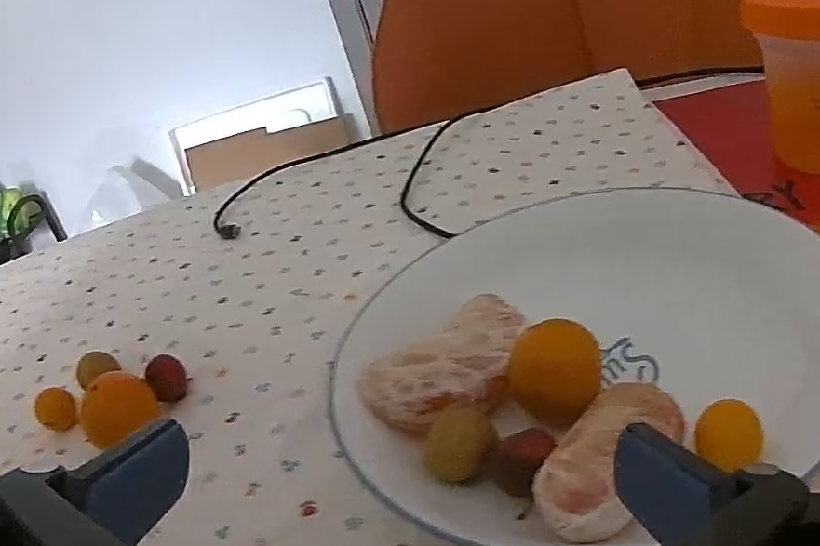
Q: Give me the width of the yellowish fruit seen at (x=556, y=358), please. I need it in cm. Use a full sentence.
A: From the image, the width of the yellowish fruit seen at (x=556, y=358) is estimated at 3.4 cm.
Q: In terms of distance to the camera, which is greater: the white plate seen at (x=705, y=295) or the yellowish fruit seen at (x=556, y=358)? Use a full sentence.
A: For the white plate seen at (x=705, y=295) versus the yellowish fruit seen at (x=556, y=358), the deeper object is the white plate.
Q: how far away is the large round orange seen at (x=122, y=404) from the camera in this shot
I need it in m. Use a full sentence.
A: The z-distance from the camera to the large round orange seen at (x=122, y=404) is 0.303 m.
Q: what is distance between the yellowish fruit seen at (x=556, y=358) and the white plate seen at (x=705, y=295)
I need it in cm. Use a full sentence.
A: The straight-line distance between the yellowish fruit seen at (x=556, y=358) and the white plate seen at (x=705, y=295) is 8.7 cm.
